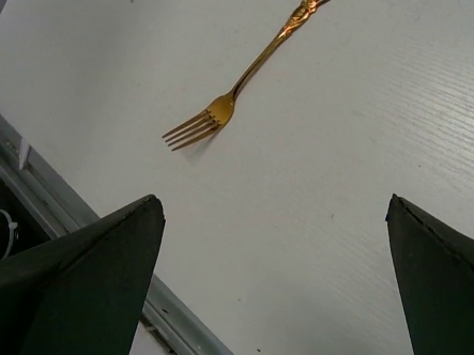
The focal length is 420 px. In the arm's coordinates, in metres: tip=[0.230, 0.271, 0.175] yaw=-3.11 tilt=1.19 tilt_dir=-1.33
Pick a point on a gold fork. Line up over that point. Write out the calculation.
Gold fork: at (256, 68)
Spot straight below the gripper: (389, 238)
Gap right in the image ≈ -0.107 m
Gap up in the image ≈ 0.148 m
Image right, in the arm's axes = (cos(yaw), sin(yaw)) = (cos(-3.11), sin(-3.11)) = (-1.000, -0.032)
Image up, in the arm's axes = (-sin(yaw), cos(yaw)) = (0.032, -1.000)
Move = gap right × image right + gap up × image up = -0.107 × (-1.000, -0.032) + 0.148 × (0.032, -1.000) = (0.112, -0.145) m
Goal = tip + move = (0.230, 0.271) + (0.112, -0.145) = (0.342, 0.126) m
Length of the move = √(0.112² + (-0.145)²) = 0.183 m
Already lined up (within 0.02 m)? 0.183 ≥ 0.02, so no
